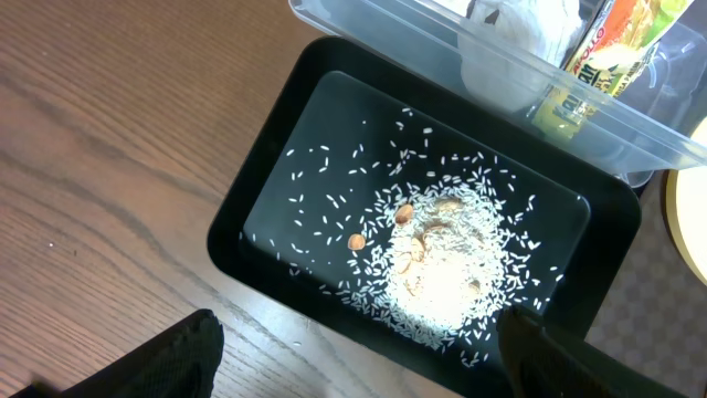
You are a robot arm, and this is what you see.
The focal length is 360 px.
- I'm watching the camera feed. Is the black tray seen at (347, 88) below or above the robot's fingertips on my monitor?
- above
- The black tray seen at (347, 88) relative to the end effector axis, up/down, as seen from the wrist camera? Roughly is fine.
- 25 millimeters up
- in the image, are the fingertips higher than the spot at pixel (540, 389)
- yes
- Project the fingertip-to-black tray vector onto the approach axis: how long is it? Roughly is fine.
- around 230 millimeters
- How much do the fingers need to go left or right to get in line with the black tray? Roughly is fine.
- 7 millimeters left
